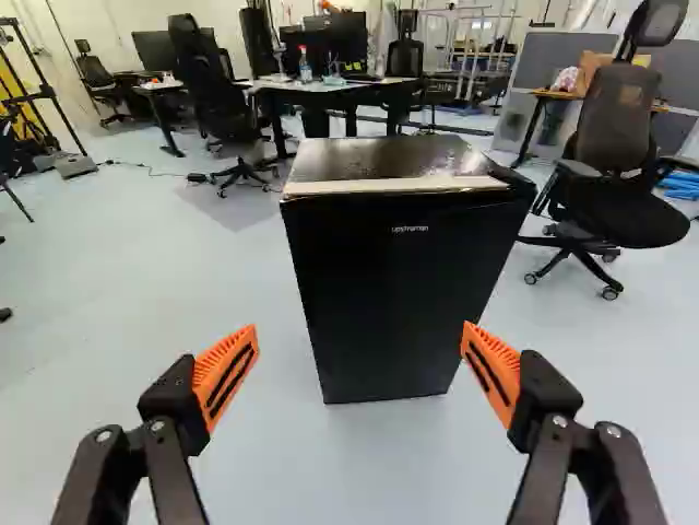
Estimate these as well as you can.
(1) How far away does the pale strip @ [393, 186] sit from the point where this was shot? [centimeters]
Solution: 49.5 cm
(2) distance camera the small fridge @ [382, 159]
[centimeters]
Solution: 61.6 cm
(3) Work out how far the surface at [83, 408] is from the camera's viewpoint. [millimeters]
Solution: 939 mm
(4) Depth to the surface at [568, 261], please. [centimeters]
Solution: 157.2 cm
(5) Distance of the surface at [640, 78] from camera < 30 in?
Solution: no
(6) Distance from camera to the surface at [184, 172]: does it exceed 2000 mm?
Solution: yes
